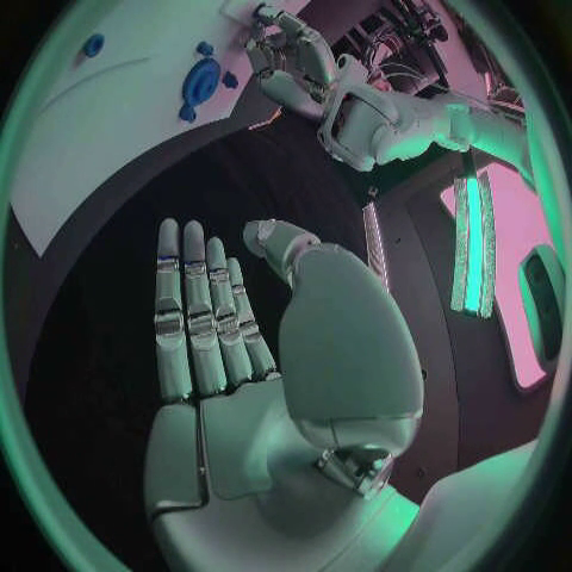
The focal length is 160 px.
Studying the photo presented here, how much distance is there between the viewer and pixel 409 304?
1.312 m

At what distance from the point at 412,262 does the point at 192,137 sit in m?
2.004

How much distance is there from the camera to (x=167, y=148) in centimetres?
19.9

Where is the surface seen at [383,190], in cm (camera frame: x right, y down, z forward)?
(169.1, -127.5, 220.4)

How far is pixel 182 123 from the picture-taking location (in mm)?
180

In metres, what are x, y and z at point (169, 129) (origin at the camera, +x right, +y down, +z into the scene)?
(-0.170, -0.189, 0.164)

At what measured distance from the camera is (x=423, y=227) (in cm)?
142.3

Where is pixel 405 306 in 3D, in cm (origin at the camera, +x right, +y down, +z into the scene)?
(124.7, 17.6, 133.5)

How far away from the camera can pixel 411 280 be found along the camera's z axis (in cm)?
136.9

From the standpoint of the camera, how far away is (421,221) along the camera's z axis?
1.473 m

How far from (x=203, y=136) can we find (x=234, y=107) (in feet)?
0.323

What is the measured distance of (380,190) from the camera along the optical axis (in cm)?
222.1

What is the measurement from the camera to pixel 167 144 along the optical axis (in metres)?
0.193

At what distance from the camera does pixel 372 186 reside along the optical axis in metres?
2.234
